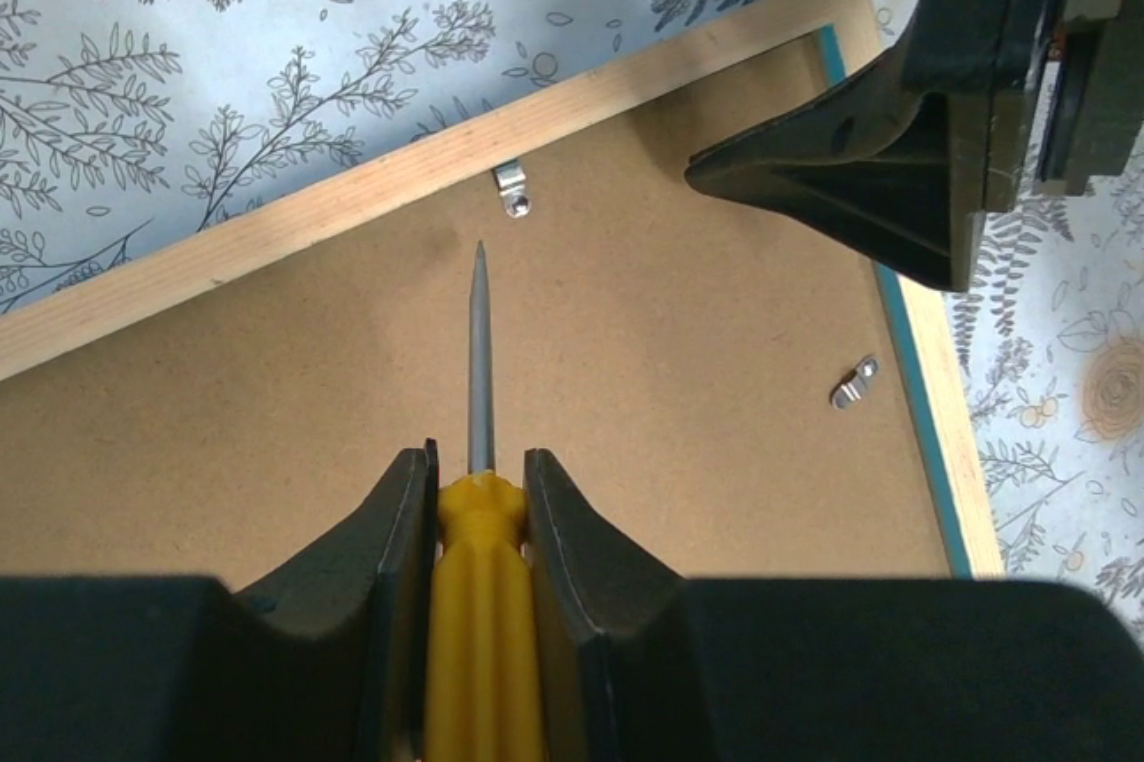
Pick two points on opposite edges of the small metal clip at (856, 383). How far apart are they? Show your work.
Actual size ≈ 2.3 cm
Edges: (835, 407), (877, 361)
Size in pixels = √((877 - 835)² + (407 - 361)²) = 62 px
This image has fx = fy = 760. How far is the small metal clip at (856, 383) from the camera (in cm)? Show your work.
Distance from the camera = focal length · actual size / size in pixels = 760 · 2.3 / 62 = 28.2 cm
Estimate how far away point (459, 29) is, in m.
0.222
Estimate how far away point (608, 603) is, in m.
0.073
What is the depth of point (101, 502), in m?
0.212
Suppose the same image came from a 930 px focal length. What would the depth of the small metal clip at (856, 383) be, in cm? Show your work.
Distance from the camera = focal length · actual size / size in pixels = 930 · 2.3 / 62 = 34.5 cm
